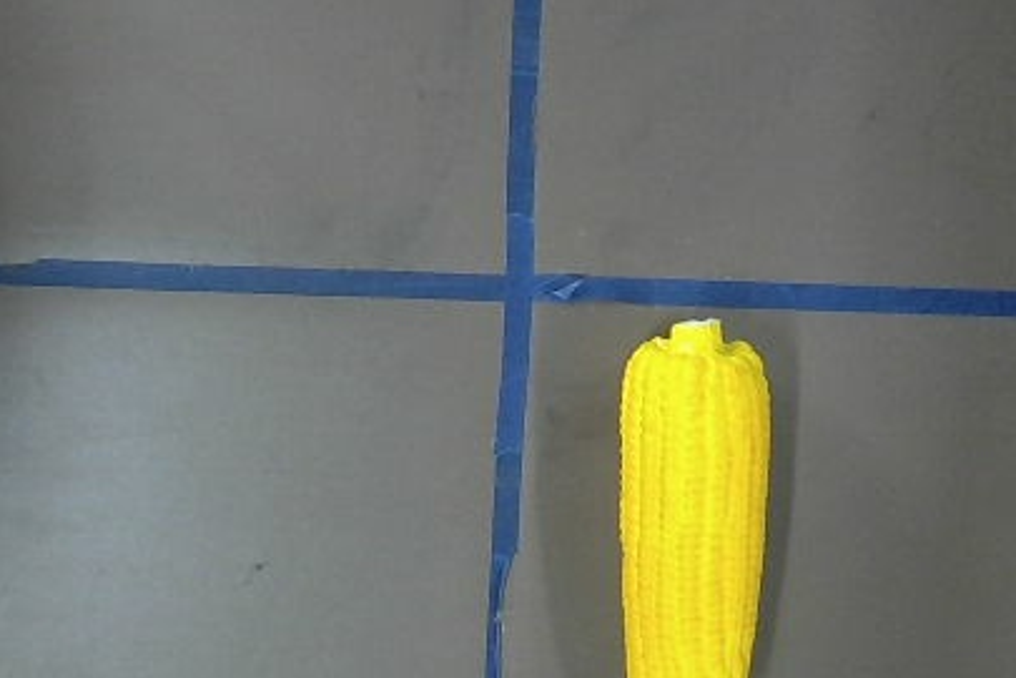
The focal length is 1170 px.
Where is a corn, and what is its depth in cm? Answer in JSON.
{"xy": [693, 405], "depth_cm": 38.5}
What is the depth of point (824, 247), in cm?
41.9
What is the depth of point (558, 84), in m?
0.409
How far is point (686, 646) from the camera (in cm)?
39.9
